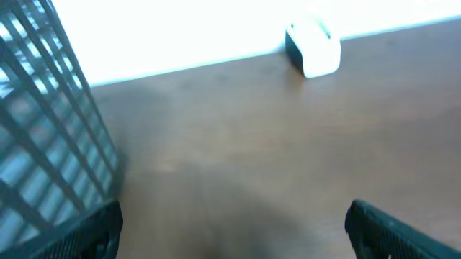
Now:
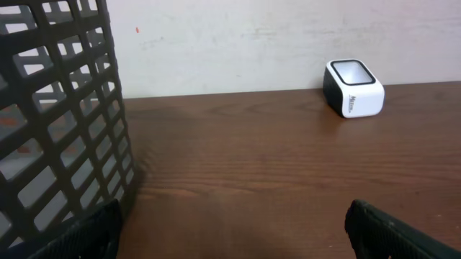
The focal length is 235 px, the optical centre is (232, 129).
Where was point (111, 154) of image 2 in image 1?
[91, 145]
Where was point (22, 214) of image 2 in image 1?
[28, 207]
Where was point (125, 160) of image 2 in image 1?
[106, 148]
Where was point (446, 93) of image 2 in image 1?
[400, 42]
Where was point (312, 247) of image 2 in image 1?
[277, 196]
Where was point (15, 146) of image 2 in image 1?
[5, 155]
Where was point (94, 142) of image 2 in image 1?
[73, 138]
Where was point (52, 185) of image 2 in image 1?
[45, 181]
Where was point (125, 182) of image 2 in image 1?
[111, 167]
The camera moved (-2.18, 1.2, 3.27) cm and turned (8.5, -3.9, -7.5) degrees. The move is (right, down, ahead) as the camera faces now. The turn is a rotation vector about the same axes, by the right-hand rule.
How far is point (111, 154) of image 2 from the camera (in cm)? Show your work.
Match in image 1: (91, 145)
Lens distortion: small
Corrected for the turn = (91, 145) rotated by (-8.5, 3.9, 7.5) degrees = (107, 162)
Parallax in y = 162 - 154 = 8 px, too small to triangulate
Estimated depth ≈ 23.6 cm
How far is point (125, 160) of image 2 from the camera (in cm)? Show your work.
Match in image 1: (106, 148)
Lens distortion: small
Corrected for the turn = (106, 148) rotated by (-8.5, 3.9, 7.5) degrees = (120, 167)
Parallax in y = 167 - 160 = 7 px, too small to triangulate
Estimated depth ≈ 26.4 cm
